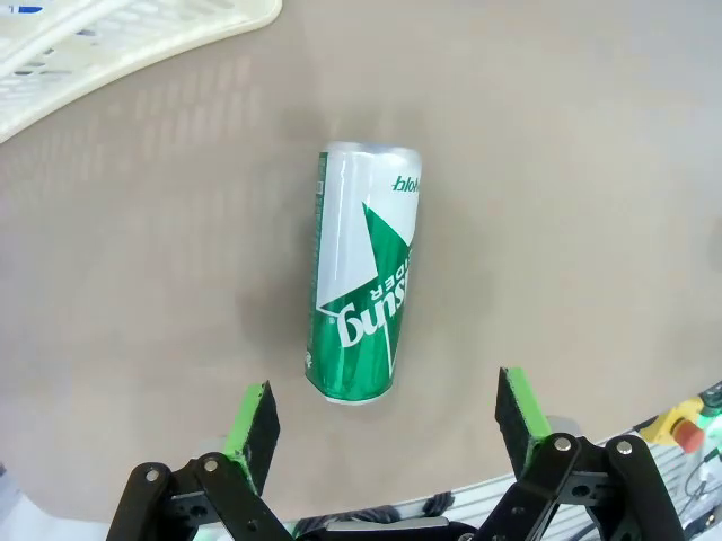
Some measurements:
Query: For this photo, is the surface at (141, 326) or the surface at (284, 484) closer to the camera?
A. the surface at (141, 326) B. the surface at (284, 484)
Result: A. the surface at (141, 326)
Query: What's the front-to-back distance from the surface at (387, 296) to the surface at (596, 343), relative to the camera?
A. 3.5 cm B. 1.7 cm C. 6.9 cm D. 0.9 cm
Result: C. 6.9 cm
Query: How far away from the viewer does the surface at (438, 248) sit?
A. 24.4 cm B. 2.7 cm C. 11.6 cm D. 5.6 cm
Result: A. 24.4 cm
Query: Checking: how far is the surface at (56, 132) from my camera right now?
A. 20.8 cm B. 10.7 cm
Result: A. 20.8 cm
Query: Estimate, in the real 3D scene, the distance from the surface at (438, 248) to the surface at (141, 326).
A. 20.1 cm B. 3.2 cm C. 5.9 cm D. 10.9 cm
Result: A. 20.1 cm
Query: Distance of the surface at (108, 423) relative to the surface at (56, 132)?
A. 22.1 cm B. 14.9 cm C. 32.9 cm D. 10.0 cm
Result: A. 22.1 cm
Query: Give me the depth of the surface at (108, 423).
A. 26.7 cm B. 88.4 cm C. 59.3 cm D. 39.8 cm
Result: A. 26.7 cm
